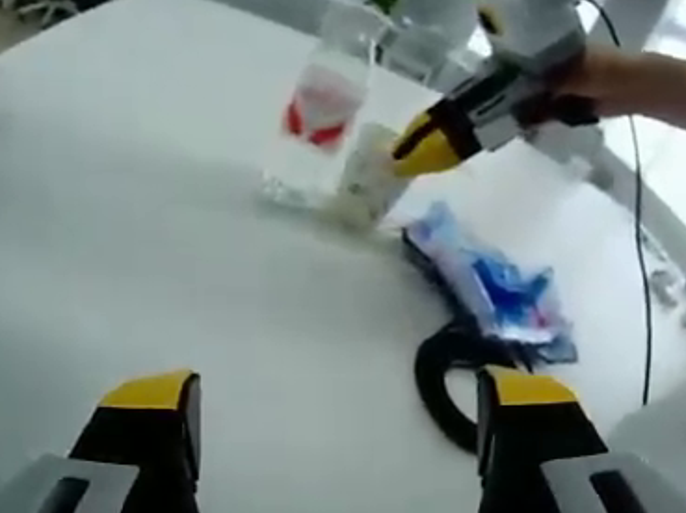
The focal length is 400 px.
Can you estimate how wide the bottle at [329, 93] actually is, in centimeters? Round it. About 5 cm, judging by the image.
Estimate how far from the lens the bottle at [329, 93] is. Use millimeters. Close to 288 mm.
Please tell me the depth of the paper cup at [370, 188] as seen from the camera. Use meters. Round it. The depth is 0.34 m.
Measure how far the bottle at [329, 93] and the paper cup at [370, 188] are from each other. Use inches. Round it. About 4 in, straight-line.
